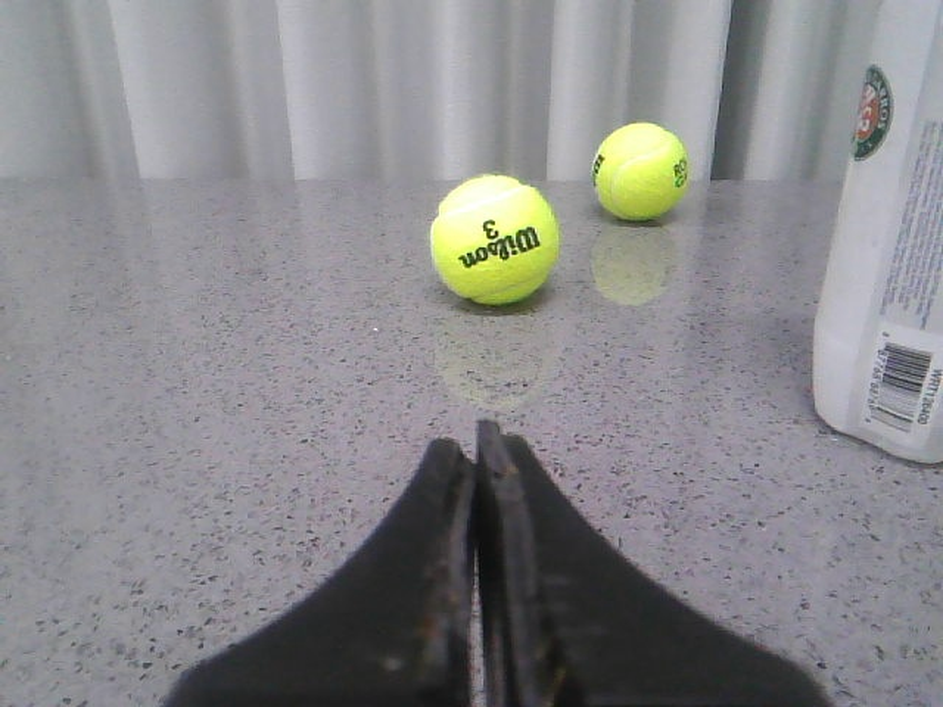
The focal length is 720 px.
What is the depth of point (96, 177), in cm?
69.7
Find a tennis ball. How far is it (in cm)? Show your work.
Pixel: (492, 234)
Opposite edges: (494, 176), (494, 304)
Size in the image = 304 - 176 = 128 px
Physical size: about 6.7 cm
Distance from the camera = focal length * physical size / size in the image = 720 * 6.7 / 128 = 37.7 cm
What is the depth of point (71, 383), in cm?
32.3
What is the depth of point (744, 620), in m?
0.20
